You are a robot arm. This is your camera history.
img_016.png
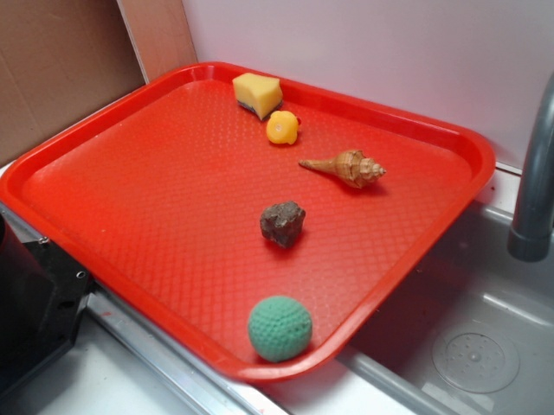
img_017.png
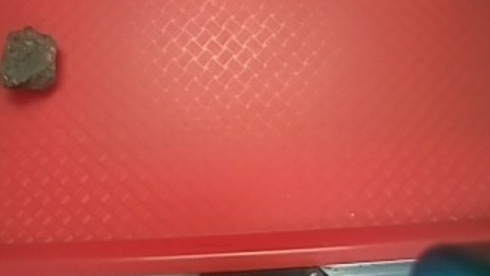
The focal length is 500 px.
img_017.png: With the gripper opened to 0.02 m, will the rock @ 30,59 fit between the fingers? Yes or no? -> No.
